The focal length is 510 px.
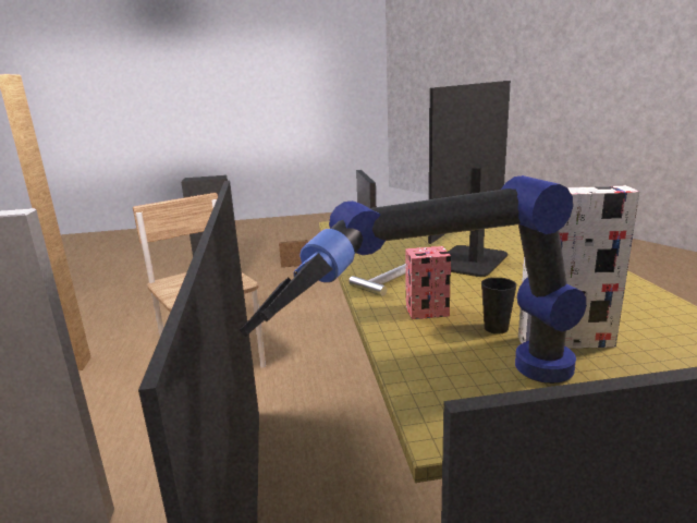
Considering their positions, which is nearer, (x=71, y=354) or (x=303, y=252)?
(x=303, y=252)

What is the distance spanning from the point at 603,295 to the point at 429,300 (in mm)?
353

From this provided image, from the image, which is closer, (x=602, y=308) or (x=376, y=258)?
(x=602, y=308)

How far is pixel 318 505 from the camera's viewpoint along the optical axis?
68.71 inches

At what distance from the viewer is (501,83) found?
4.862 feet

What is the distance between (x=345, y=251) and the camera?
0.807m

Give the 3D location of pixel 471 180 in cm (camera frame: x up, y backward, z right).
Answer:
(22.3, -138.7, 33.6)

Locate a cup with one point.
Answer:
(498, 303)

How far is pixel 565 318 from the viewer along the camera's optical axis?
859 mm

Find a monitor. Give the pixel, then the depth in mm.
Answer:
(463, 155), 1311 mm

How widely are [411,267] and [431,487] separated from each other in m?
1.054

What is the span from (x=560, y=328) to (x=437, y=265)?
32.0cm

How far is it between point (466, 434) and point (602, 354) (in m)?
0.601

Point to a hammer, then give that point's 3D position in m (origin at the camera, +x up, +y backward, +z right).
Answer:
[378,281], at (-0.053, -1.331, 0.079)

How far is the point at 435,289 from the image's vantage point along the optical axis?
1.134 meters

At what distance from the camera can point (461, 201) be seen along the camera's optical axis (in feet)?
2.698

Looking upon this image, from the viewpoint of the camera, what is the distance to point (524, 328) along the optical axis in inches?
39.65

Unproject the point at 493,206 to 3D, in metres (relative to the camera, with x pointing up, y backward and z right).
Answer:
(0.087, -0.802, 0.231)

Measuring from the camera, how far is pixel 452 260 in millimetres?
1476

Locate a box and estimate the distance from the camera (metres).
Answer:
(428, 282), 1.127 metres

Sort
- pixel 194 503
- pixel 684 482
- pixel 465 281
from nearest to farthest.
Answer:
pixel 684 482
pixel 194 503
pixel 465 281
